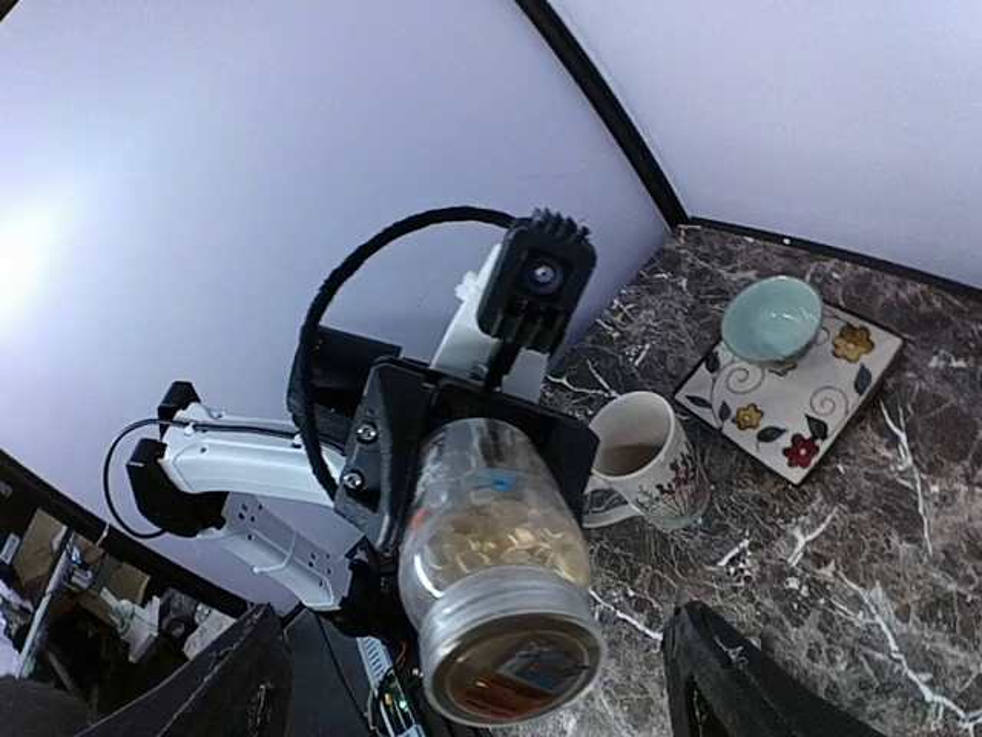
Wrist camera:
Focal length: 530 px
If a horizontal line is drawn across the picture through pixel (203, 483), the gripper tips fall below it.
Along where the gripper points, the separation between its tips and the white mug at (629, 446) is 14.0 in.
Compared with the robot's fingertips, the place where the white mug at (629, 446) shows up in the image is higher.
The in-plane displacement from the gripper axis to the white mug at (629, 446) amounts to 5.8 in to the right and 7.7 in down.
